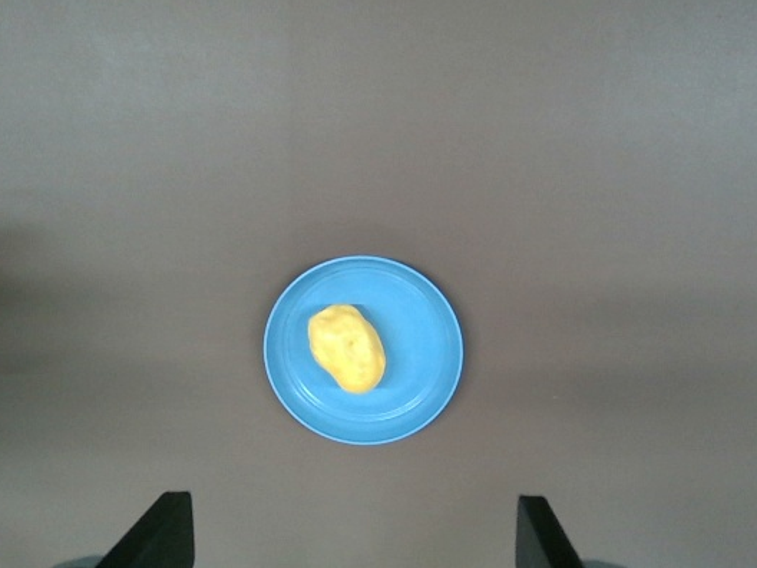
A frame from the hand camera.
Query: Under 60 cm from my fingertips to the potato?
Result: yes
